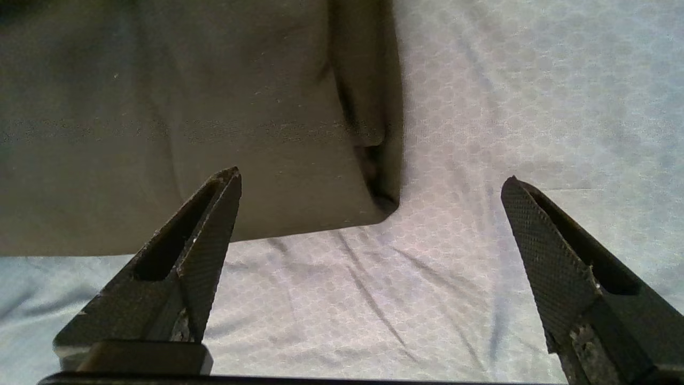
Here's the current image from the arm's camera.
(1) How far from the camera would you say the blue-grey sheet @ (x=427, y=278) is in cm?
Solution: Approx. 21.9 cm
(2) How far from the camera would you say the spot at (x=580, y=367) is in cm?
Solution: Approx. 7.2 cm
(3) How far from the camera would you say the spot at (x=323, y=322) is in cm?
Solution: Approx. 25.3 cm
(4) How far from the camera would you say the spot at (x=280, y=320) is in cm?
Solution: Approx. 26.4 cm
(5) How far from the camera would you say the spot at (x=437, y=64) is in cm?
Solution: Approx. 17.5 cm
